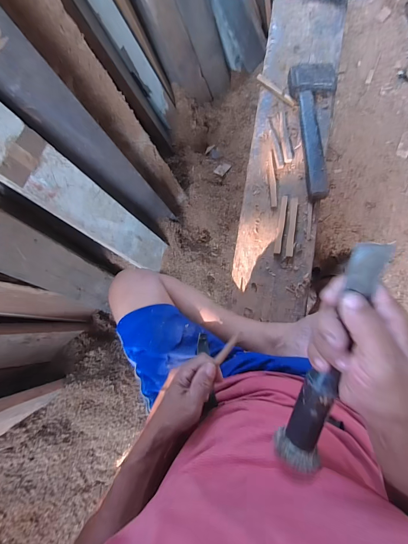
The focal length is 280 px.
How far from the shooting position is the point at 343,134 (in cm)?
126.0

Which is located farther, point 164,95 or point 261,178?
point 164,95

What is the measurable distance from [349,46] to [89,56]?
1.190 metres

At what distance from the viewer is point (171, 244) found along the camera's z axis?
108.0 cm

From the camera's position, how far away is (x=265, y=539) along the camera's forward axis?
0.222m

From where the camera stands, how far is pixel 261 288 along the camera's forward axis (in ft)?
2.136

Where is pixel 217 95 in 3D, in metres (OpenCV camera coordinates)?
(0.061, -0.795, 1.274)

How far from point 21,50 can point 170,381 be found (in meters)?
0.693

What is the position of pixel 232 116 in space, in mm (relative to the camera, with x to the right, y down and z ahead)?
(126, -690, 1259)

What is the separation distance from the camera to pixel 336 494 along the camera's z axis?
26.6 cm

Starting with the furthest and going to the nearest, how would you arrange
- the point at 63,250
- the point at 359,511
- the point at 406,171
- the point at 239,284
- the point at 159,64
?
the point at 406,171, the point at 159,64, the point at 63,250, the point at 239,284, the point at 359,511

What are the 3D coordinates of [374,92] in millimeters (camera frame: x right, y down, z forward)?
(752, -792, 1254)

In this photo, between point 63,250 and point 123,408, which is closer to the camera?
point 63,250

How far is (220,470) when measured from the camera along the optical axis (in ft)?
1.004

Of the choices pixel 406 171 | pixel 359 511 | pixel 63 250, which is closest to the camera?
pixel 359 511

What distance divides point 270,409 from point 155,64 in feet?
3.814

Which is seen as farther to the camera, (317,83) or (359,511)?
(317,83)

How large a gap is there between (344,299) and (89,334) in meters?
0.957

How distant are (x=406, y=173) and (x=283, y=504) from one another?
1380 mm

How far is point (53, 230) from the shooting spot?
2.686 ft

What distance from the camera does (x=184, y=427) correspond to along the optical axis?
0.382 m

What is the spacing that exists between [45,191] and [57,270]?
21.2cm

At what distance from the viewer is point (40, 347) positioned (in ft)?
2.824
